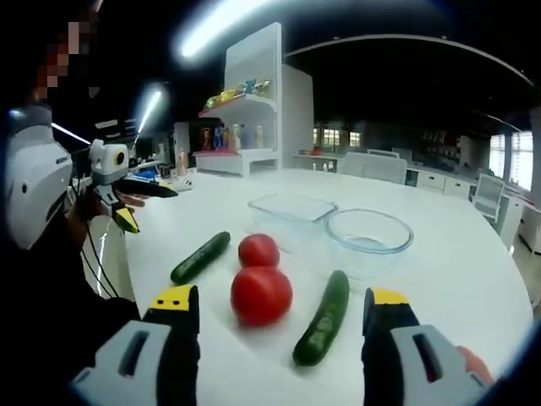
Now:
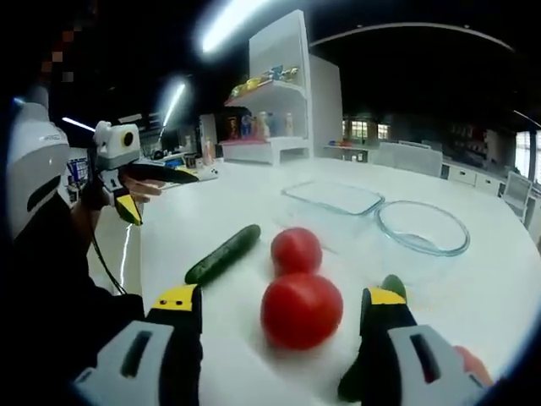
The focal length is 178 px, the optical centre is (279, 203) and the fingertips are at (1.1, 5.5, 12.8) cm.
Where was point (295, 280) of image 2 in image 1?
[256, 272]
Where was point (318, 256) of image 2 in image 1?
[276, 256]
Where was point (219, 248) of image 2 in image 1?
[196, 252]
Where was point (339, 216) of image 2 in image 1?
[295, 223]
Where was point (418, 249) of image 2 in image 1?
[359, 249]
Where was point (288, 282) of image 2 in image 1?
[251, 273]
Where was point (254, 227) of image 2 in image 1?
[225, 233]
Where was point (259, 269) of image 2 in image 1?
[230, 268]
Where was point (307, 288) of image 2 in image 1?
[266, 278]
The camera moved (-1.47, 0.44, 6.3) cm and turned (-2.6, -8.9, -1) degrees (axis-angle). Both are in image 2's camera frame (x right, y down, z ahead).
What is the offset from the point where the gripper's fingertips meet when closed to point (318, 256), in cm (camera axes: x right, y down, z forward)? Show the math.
Match in image 1: (276, 256)
Lens distortion: too large to triangulate
Depth by eye ~ 21.2 cm
Right of the camera ~ 4.8 cm
Down from the camera ~ 6.6 cm
Offset = (right, down, depth) - fingertips = (4.8, 6.6, 21.2) - (1.1, 5.5, 12.8) = (3.7, 1.1, 8.4) cm
If I closed now, would that point be between the fingertips? no
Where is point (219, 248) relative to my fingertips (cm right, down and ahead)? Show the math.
Match in image 1: (196, 252)
Lens distortion: small
With the camera's turn undone = (196, 252) rotated by (2.6, 8.9, 1) degrees = (228, 240)
Shift in x = 228 - 219 = 9 px, too small to triangulate
Depth by eye ~ 24.7 cm
Right of the camera ~ -8.9 cm
Down from the camera ~ 6.6 cm
Offset = (right, down, depth) - fingertips = (-8.9, 6.6, 24.7) - (1.1, 5.5, 12.8) = (-10.0, 1.1, 11.9) cm
If I closed now, would that point be between the fingertips? no
